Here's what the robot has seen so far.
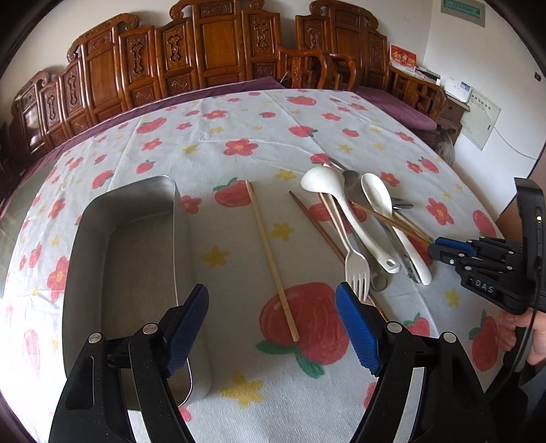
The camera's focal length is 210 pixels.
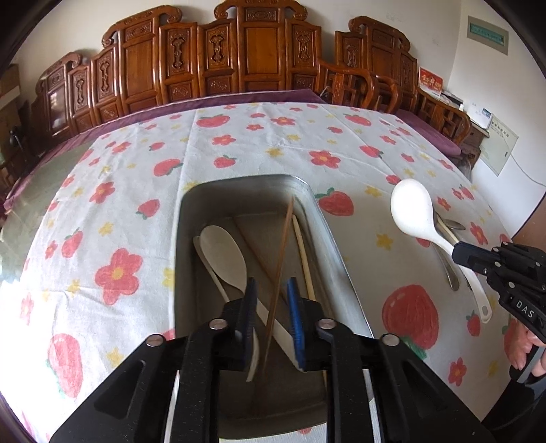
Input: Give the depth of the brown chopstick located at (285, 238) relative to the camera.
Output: 0.217 m
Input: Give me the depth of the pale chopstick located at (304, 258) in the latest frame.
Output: 0.202 m
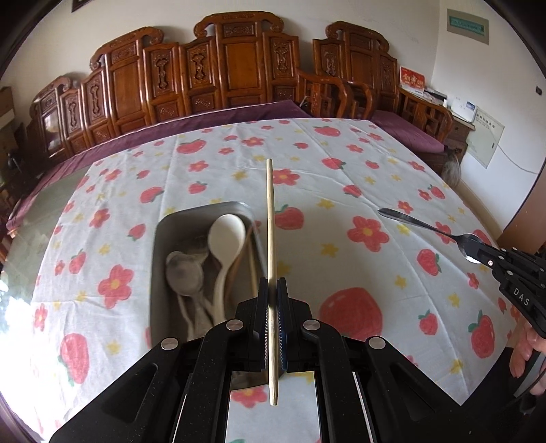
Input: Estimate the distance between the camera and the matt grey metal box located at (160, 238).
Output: 0.230 m
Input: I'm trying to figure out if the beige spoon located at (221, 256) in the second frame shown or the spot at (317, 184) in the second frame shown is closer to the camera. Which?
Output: the beige spoon located at (221, 256) in the second frame shown
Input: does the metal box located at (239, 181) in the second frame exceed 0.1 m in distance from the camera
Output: yes
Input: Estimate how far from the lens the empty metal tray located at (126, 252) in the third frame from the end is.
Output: 0.194 m
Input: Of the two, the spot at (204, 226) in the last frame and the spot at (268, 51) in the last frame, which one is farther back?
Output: the spot at (268, 51) in the last frame
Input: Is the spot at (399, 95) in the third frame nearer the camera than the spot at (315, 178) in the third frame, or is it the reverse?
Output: the spot at (315, 178) in the third frame
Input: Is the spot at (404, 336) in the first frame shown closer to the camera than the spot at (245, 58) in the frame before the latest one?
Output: yes
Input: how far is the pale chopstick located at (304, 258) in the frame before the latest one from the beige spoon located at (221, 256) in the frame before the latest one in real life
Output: 0.078 m
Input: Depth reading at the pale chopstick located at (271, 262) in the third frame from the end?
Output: 0.196 m
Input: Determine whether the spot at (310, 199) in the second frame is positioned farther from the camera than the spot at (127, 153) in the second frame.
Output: no
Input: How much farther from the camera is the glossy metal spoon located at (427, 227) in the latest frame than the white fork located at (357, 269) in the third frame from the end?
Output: 0.135 m
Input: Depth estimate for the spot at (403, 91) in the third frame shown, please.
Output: 1.048 m
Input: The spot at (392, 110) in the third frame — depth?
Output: 1.203 m
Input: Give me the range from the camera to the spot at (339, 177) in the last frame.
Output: 0.390 m
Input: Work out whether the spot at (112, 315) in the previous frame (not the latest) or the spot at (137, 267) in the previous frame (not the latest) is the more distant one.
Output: the spot at (137, 267) in the previous frame (not the latest)
